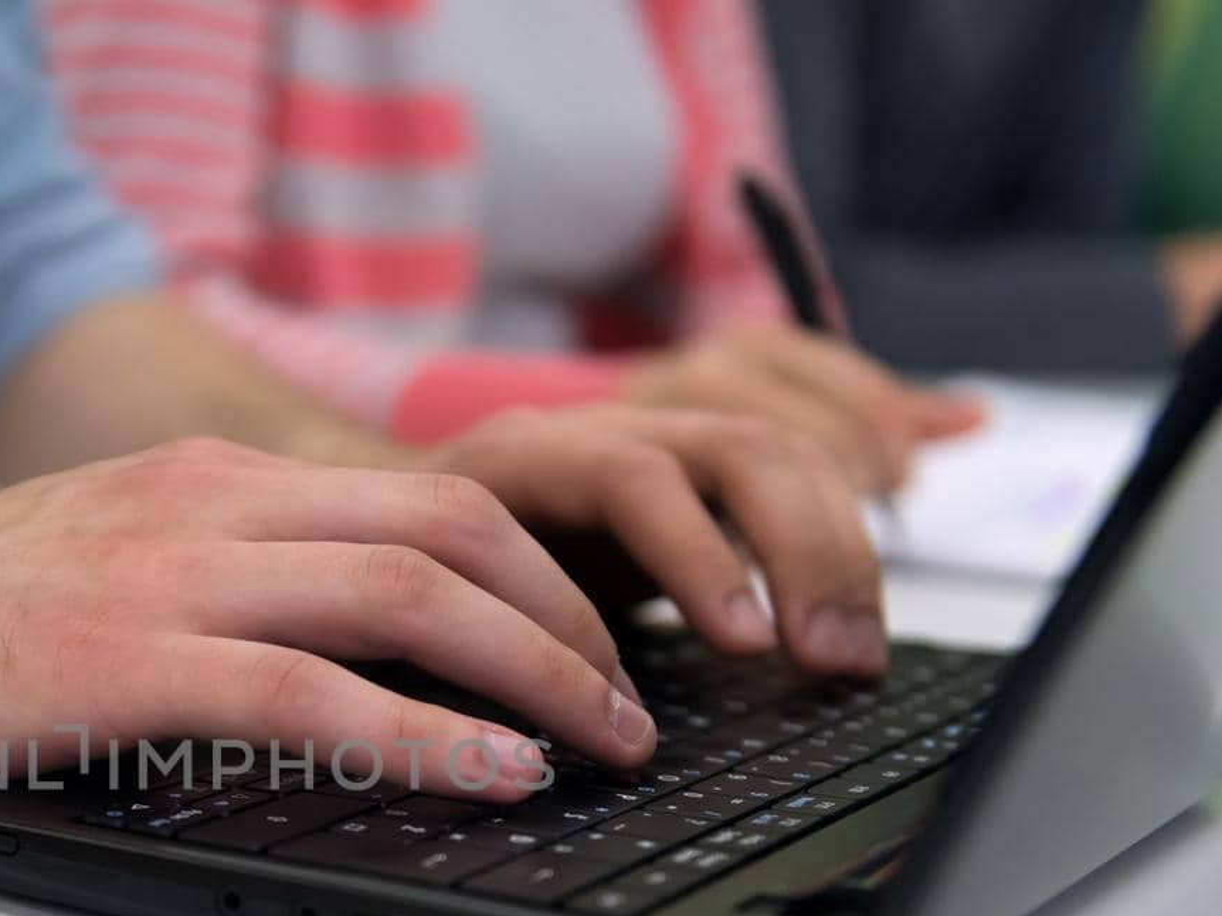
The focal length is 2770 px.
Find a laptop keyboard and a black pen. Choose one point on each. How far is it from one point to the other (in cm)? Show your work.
Laptop keyboard: at (600, 814), depth: about 52.5 cm
Black pen: at (790, 264), depth: about 103.4 cm
Offset in the image plane: about 24.0 cm
Depth offset = 103.4 - 52.5 = 50.9 cm
Total distance = sqrt(offset in the image plane^2 + depth offset^2) = sqrt(24.0^2 + 50.9^2) = 56.3 cm
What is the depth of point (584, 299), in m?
1.412
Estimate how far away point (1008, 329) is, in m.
1.400
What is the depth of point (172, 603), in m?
0.564
